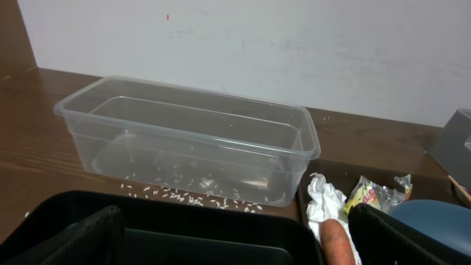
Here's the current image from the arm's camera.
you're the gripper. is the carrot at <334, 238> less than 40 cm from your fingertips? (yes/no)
yes
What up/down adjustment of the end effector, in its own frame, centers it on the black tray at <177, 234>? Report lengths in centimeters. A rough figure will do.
It's 14 cm down in the gripper's frame.
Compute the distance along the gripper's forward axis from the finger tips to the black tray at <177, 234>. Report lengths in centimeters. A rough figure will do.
About 11 cm along the axis.
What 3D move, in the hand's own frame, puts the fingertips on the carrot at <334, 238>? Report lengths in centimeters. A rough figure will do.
It's 10 cm right, 14 cm down and 11 cm forward in the gripper's frame.
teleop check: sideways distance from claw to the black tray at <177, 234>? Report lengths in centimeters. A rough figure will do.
Close to 6 cm left.
